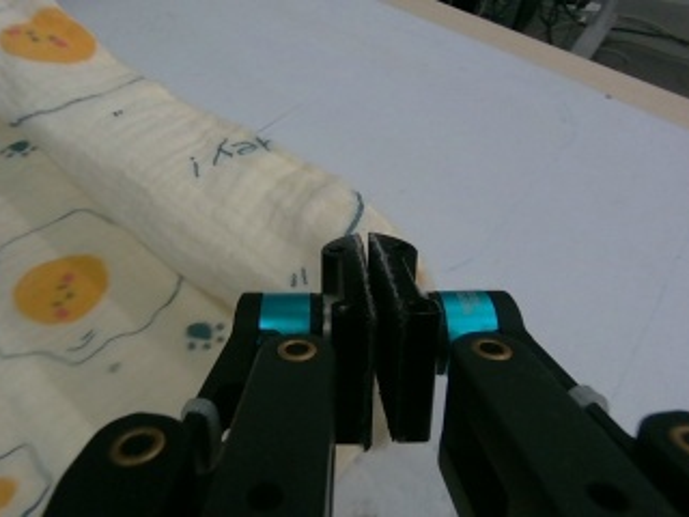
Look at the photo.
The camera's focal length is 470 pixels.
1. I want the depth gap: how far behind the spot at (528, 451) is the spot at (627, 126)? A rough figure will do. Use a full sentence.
The depth gap between the spot at (528, 451) and the farther spot at (627, 126) is 231 mm.
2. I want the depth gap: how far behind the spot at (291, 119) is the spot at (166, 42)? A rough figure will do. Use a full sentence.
The depth gap between the spot at (291, 119) and the farther spot at (166, 42) is 43 mm.
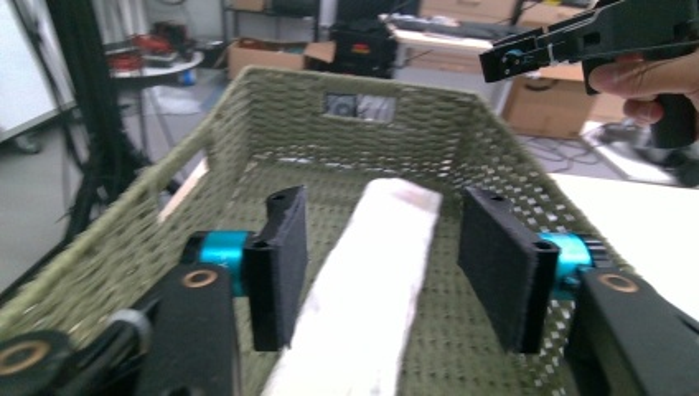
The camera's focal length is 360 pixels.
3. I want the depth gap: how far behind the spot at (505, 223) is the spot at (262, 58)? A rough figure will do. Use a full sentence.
The depth gap between the spot at (505, 223) and the farther spot at (262, 58) is 2282 mm.
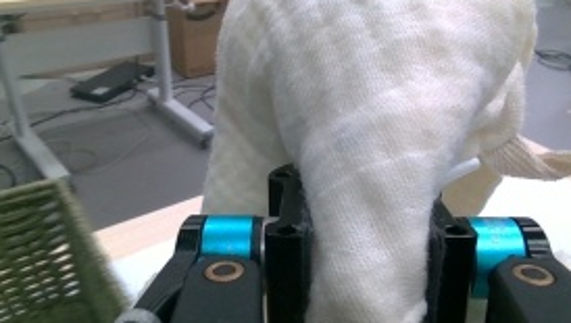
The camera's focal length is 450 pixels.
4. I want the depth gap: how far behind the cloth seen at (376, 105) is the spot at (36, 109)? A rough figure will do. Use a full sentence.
The depth gap between the cloth seen at (376, 105) and the farther spot at (36, 109) is 1978 mm.
